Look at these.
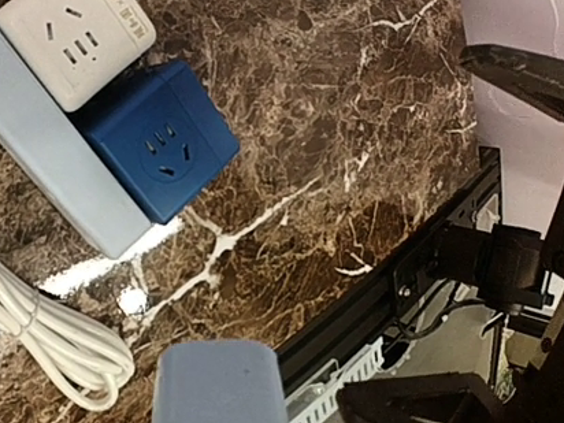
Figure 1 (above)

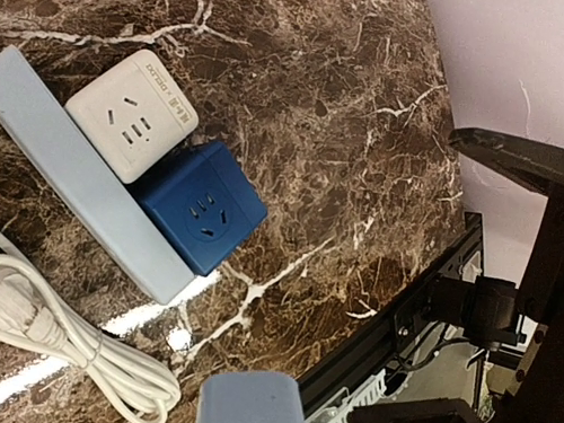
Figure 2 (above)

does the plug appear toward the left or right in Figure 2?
left
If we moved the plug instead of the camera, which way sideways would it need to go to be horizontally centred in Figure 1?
right
